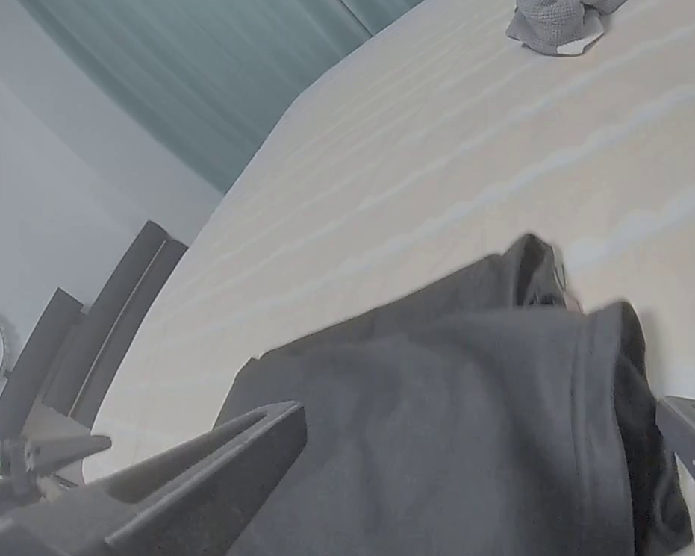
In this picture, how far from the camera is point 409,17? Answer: 973 millimeters, roughly.
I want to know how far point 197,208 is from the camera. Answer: Maybe 2577 millimeters.
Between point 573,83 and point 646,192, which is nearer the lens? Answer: point 646,192
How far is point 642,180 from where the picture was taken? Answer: Roughly 151 millimeters from the viewpoint.
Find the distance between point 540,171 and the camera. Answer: Looks like 214 millimeters.
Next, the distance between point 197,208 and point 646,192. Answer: That's roughly 2715 millimeters.
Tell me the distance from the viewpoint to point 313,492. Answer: 198 millimeters.
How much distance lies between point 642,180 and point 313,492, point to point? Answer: roughly 233 millimeters
